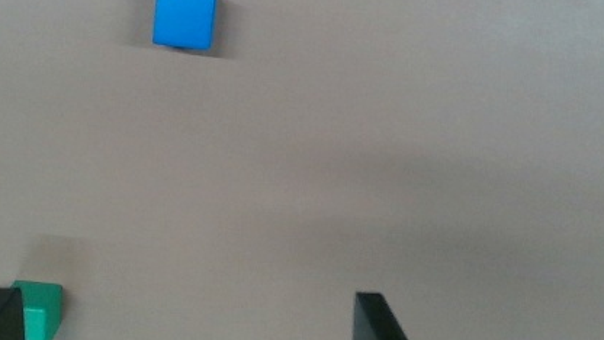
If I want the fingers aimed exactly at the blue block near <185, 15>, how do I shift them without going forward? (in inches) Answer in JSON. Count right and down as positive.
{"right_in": -1.0, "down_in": -3.8}

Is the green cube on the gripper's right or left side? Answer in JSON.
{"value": "left"}

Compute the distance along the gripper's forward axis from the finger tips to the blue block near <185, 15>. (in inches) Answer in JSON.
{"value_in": 13.1}

